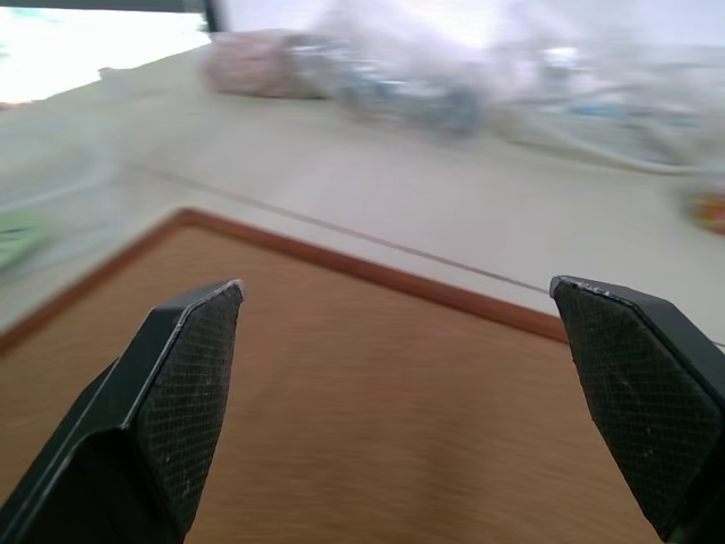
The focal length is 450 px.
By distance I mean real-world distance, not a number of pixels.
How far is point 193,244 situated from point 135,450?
0.32 meters

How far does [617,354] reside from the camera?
0.07 metres

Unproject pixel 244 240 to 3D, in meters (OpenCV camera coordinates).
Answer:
(-0.090, -0.024, 0.352)

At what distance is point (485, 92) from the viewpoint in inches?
18.93

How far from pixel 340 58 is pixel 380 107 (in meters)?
0.09

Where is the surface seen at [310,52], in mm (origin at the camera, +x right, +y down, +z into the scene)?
(-59, -269, 545)

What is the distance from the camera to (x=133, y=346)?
0.216 feet

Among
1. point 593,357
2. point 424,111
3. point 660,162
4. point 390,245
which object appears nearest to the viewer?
point 593,357

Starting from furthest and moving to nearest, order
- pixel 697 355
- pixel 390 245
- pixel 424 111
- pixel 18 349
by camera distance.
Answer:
pixel 424 111 > pixel 390 245 > pixel 18 349 > pixel 697 355

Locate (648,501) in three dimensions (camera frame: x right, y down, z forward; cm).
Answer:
(4.5, 3.6, 6.8)

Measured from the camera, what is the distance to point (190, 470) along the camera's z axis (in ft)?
0.22

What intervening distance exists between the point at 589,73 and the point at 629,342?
444 millimetres

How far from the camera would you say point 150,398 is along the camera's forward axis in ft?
0.19

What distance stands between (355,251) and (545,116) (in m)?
0.26

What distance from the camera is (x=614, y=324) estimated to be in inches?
3.01

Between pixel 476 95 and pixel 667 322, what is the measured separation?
464 mm

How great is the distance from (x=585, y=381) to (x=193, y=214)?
0.34 meters

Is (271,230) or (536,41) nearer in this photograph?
(271,230)

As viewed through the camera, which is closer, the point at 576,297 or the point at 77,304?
the point at 576,297

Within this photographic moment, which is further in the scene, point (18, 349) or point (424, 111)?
point (424, 111)

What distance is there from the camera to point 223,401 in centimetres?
8.5

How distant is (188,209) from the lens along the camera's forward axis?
372 mm

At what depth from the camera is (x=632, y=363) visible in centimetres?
7.1
